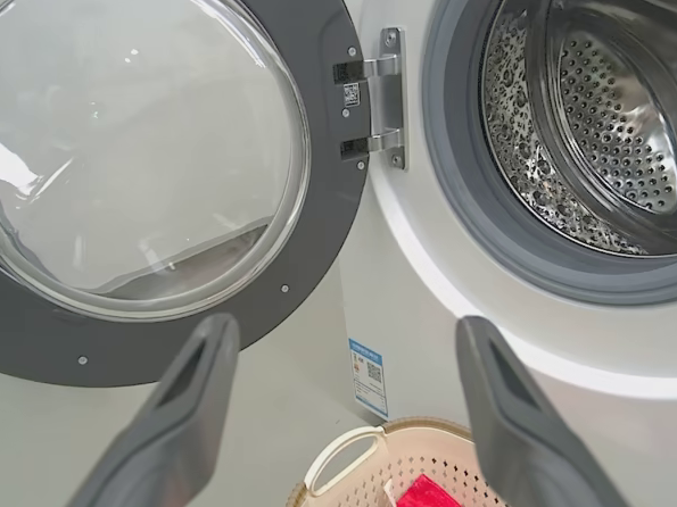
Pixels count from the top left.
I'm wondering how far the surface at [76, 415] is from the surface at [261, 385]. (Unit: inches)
12.4 in
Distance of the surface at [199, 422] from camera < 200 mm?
yes
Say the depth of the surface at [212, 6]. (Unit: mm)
469 mm
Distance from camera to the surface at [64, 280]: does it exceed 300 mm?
yes
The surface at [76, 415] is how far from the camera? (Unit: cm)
91.0 cm
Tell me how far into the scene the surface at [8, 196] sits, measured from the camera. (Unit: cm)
42.7 cm
